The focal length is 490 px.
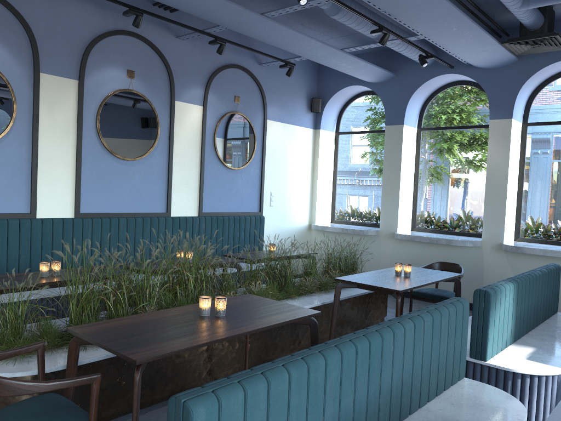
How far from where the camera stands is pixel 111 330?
268 centimetres

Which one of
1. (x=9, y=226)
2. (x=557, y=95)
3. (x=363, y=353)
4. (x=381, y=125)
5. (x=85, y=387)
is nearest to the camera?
(x=363, y=353)

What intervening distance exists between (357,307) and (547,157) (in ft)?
11.8

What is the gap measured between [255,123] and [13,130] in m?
3.54

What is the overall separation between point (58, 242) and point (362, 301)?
342 cm

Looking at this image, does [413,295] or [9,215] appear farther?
[413,295]

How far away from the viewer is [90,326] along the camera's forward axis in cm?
275

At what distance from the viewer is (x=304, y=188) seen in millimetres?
8575

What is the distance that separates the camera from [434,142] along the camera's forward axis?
306 inches

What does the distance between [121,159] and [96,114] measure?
0.59 m

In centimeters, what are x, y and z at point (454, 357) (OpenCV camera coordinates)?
(104, 88, 290)

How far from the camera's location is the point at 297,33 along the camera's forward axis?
5.80 m

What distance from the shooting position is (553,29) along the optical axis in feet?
18.9

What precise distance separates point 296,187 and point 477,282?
3272 millimetres

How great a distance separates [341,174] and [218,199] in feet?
9.15

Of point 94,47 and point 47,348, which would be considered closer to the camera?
point 47,348

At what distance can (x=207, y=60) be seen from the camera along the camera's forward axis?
22.2ft

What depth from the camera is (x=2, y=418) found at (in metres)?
2.21

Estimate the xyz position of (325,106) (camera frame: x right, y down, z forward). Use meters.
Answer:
(0.79, -1.83, 8.57)

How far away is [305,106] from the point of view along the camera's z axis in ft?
27.7

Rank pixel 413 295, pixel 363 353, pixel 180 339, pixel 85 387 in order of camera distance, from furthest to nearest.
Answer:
pixel 413 295 → pixel 85 387 → pixel 180 339 → pixel 363 353

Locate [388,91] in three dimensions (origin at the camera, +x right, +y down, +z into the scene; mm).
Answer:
(1726, -1892, 7752)

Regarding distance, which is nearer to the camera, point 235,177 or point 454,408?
point 454,408
